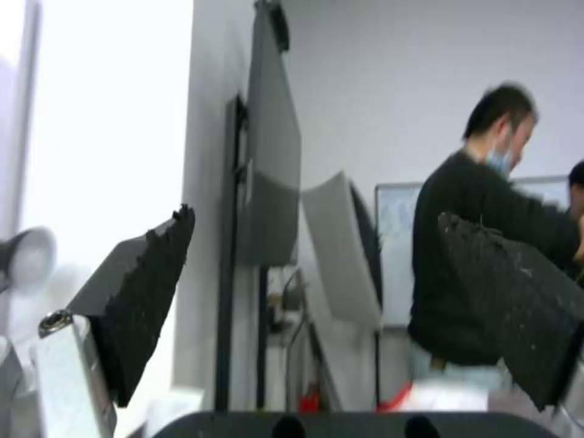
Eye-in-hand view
Does the surface at 110,176 appear deeper in the image than the surface at 471,347? True or false? false
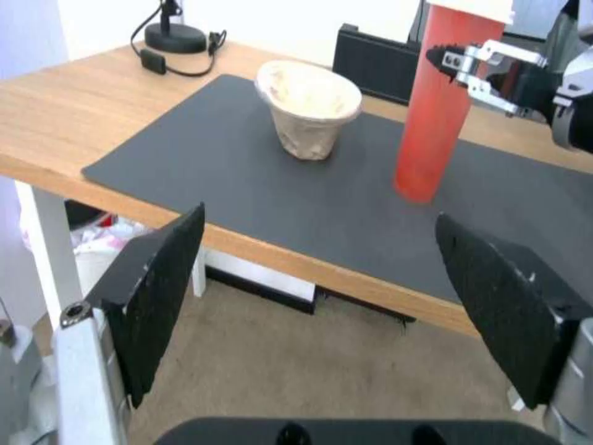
Does the surface at 112,293 appear deeper in the image than the surface at 221,144? True or false? false
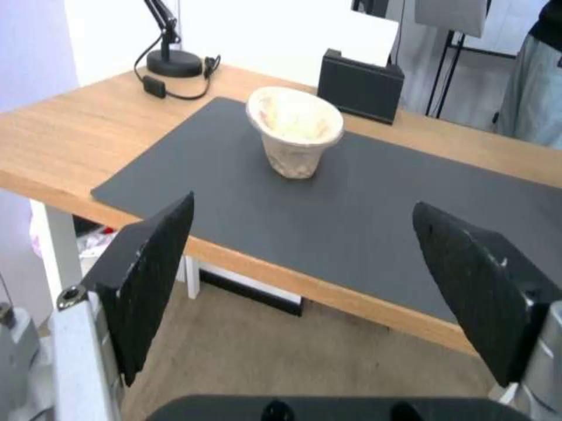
Does the surface at 312,365 appear deeper in the image than the surface at 112,333? True or false? true
